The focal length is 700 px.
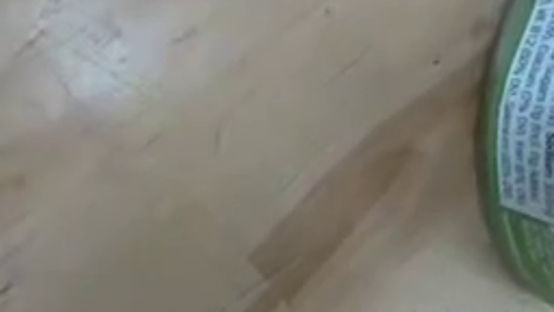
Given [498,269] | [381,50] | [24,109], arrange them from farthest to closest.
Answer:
[498,269], [381,50], [24,109]

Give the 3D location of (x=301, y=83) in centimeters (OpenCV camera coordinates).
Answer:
(0.4, -1.0, 10.2)

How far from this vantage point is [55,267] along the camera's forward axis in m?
0.092

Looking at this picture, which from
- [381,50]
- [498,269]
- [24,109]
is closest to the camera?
[24,109]

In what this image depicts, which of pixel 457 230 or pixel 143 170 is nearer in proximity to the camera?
pixel 143 170

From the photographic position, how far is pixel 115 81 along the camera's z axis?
0.298 feet

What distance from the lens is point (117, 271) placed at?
9.5 cm

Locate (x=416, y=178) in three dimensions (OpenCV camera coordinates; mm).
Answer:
(23, 4, 115)

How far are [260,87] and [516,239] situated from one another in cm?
5.2

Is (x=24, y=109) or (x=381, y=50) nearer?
(x=24, y=109)

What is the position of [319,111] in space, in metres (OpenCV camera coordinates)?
(0.006, -0.006, 0.104)

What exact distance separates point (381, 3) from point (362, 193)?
29mm

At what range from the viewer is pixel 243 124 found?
9.9 cm

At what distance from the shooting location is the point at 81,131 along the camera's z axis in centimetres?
9.0

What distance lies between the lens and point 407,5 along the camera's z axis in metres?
0.107

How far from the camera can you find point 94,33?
8.9 centimetres

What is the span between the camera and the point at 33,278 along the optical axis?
3.58 inches

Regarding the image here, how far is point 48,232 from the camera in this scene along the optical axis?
0.091m

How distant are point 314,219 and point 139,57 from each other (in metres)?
0.035

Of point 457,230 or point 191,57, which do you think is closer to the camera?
point 191,57

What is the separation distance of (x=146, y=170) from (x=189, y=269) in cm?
1.6

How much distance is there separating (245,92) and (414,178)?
34 millimetres
